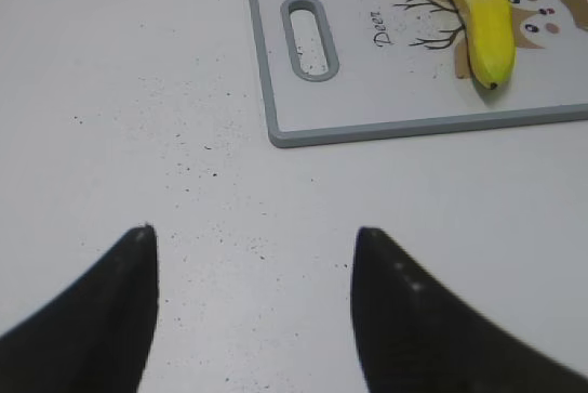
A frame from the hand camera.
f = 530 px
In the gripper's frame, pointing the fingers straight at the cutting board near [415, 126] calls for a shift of 12.7 centimeters to the right and 7.1 centimeters down.
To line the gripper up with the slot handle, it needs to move 5.3 centimeters to the right.
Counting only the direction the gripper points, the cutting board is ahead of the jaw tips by 28.2 centimeters.
